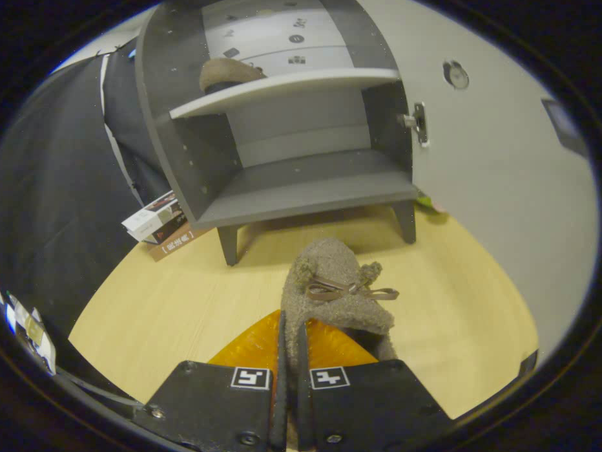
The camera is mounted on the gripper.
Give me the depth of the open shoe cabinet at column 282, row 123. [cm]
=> 47.9 centimetres
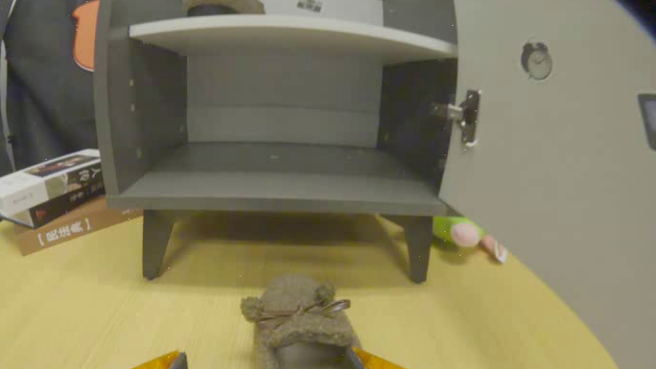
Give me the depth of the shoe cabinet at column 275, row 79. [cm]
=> 53.5 centimetres
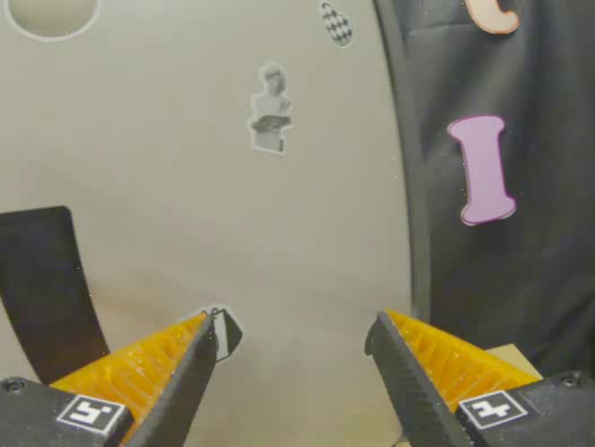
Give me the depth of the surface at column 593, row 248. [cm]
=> 83.5 centimetres
